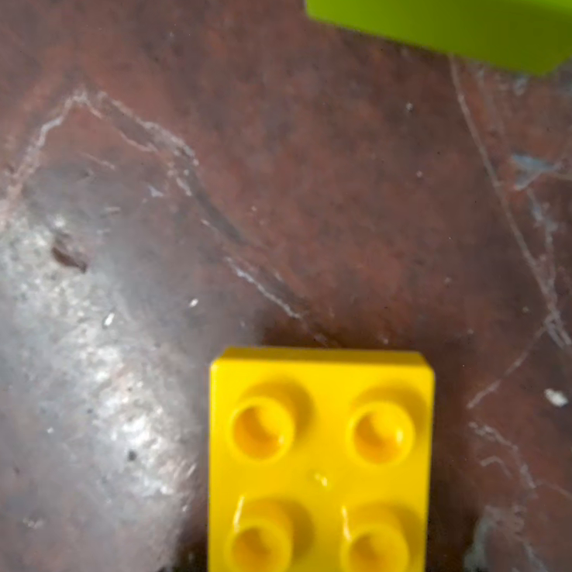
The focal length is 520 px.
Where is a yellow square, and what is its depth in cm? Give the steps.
Position in the image: (322, 418)
Edge pixels: (210, 466), (428, 473)
Size in pixels = √((428 - 210)² + (473 - 466)²) = 218 px
True size ≈ 3.1 cm
Distance from the camera = focal length × true size / size in pixels = 520 × 3.1 / 218 = 7.4 cm
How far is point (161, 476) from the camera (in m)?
0.096
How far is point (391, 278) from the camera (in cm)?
9.1
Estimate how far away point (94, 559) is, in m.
0.098
